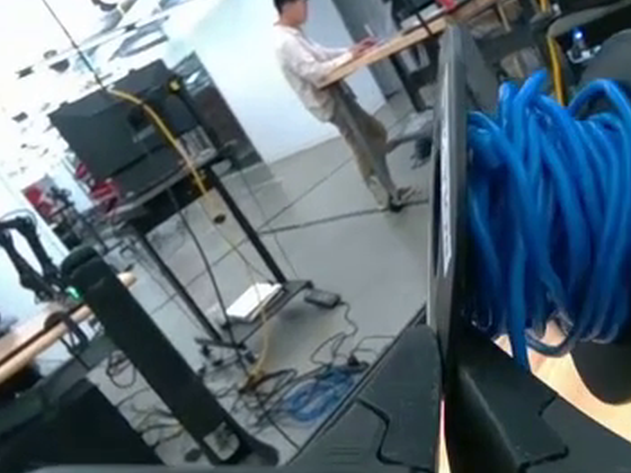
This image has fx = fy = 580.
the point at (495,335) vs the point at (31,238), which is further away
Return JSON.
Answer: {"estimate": "point at (31,238)"}
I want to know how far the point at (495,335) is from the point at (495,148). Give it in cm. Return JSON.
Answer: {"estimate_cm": 3.5}
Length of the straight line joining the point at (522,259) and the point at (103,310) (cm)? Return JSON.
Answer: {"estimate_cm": 192.8}
